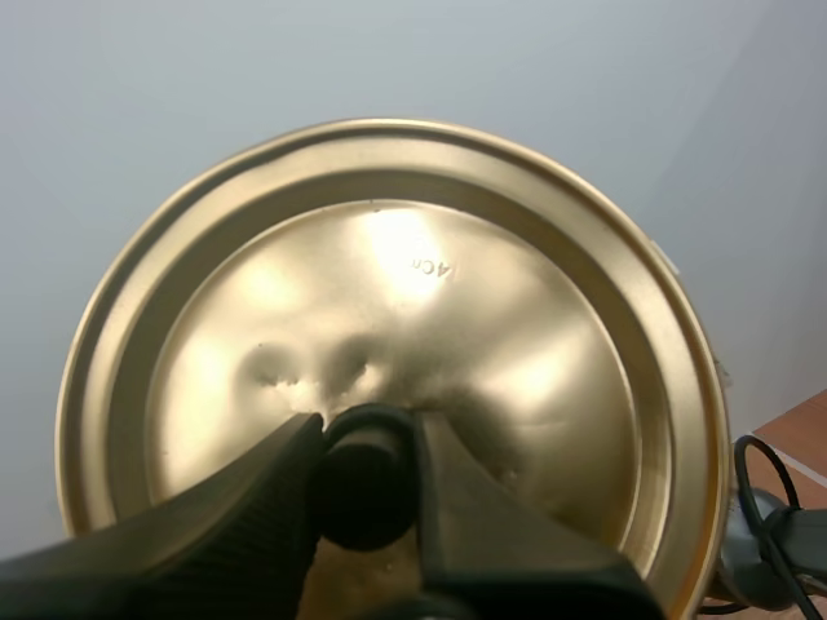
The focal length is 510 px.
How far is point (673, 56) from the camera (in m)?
0.475
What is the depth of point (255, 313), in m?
0.143
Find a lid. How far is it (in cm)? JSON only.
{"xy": [387, 283], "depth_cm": 14.0}
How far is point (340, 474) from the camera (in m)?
0.108
